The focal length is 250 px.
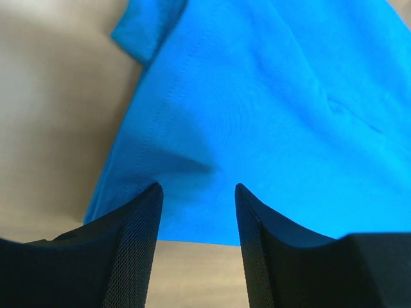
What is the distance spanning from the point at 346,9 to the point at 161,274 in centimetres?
21.6

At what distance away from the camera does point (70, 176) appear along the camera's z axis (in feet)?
0.419

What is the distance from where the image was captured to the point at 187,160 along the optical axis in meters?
0.150

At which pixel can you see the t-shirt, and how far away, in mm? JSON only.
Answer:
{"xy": [269, 96], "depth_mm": 154}

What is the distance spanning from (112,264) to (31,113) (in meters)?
0.080

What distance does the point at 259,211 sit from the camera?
97 millimetres

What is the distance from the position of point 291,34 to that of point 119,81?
0.323 ft

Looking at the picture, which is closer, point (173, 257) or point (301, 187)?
point (173, 257)

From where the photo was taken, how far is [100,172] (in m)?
0.134

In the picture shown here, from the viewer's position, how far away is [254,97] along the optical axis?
0.150 meters

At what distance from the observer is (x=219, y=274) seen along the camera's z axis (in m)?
0.217

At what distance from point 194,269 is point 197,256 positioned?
1.4 centimetres

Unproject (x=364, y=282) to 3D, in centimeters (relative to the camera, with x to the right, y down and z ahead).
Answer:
(2.0, 1.6, 3.1)

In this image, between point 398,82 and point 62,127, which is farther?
point 398,82

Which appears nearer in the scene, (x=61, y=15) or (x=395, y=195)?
(x=61, y=15)

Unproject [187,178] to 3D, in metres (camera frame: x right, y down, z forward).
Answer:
(-0.013, 0.013, 0.157)

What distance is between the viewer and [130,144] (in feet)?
0.429

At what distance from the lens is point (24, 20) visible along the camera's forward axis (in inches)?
3.74
